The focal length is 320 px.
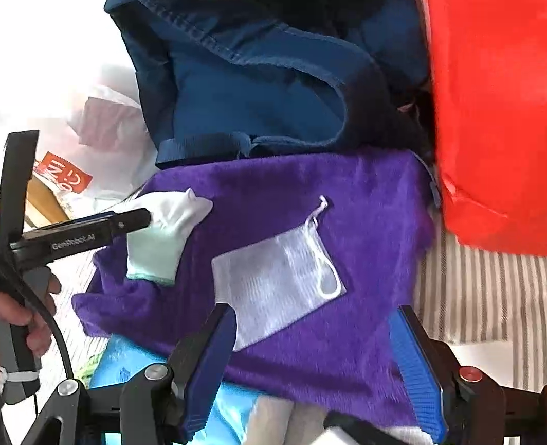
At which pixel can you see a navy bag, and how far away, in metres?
(255, 74), 0.344 metres

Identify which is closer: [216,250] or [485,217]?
[485,217]

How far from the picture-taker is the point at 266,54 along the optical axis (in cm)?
24.1

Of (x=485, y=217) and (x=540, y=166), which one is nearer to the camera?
(x=540, y=166)

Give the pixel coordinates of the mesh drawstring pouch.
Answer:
[276,281]

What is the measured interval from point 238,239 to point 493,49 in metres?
0.266

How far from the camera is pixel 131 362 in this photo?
0.202 meters

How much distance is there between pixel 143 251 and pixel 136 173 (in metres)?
0.196

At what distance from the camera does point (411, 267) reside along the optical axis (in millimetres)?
195

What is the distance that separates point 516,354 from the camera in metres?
0.151

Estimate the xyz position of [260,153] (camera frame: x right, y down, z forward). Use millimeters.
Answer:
(-15, -73, 332)

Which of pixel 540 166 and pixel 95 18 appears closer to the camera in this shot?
pixel 540 166

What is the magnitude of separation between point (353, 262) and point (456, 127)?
133mm

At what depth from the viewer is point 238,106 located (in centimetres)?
36.2

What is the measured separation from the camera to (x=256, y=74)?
344mm

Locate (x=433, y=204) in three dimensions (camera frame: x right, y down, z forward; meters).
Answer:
(0.134, -0.016, 0.243)

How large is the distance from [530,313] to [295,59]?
0.258 m

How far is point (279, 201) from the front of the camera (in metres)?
0.319

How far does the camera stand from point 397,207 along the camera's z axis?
23.6 centimetres
